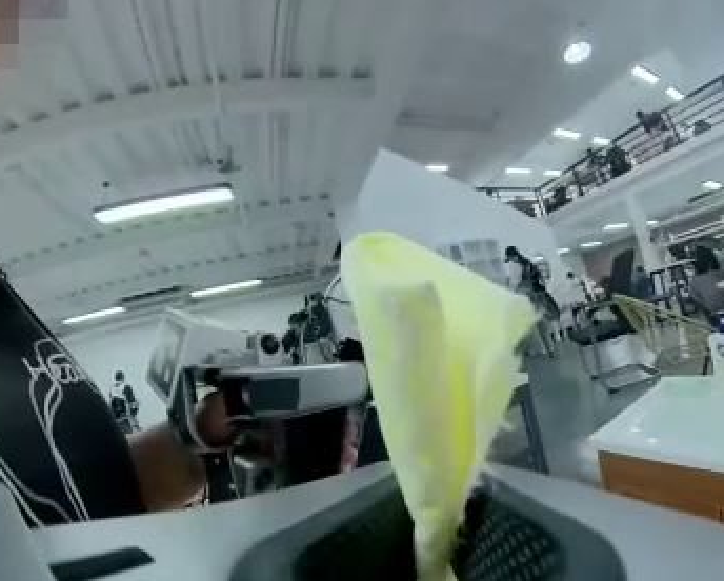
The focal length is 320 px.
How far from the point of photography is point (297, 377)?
0.168 meters

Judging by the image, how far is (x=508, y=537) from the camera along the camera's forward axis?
0.215 ft

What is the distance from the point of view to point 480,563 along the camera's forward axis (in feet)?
0.246

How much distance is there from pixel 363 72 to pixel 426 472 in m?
2.356

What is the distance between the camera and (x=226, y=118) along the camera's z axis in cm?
208.0

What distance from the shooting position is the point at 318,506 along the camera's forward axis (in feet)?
0.235

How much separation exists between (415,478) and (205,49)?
2135 mm

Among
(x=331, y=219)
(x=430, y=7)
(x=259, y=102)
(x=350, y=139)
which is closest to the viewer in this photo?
(x=430, y=7)

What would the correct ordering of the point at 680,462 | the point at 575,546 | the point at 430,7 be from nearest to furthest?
the point at 575,546 < the point at 680,462 < the point at 430,7

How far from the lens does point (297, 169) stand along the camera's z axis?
293.7 centimetres

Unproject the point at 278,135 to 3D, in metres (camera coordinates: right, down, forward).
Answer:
(-0.679, -1.191, 2.394)

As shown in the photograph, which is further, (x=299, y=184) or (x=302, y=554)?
(x=299, y=184)

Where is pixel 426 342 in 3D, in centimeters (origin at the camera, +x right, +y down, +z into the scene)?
(1.6, 1.3, 7.9)

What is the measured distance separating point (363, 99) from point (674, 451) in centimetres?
234.8

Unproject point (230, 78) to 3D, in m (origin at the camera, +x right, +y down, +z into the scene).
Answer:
(-0.844, -1.258, 1.741)

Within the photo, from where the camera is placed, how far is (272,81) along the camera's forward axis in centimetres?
181.4

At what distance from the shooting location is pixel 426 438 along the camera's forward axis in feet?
0.263

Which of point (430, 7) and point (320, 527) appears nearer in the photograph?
point (320, 527)

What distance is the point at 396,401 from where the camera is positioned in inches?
3.24

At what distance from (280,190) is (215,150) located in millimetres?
944

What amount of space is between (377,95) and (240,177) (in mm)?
1489

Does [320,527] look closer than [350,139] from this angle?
Yes

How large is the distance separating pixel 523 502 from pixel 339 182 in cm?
328.6
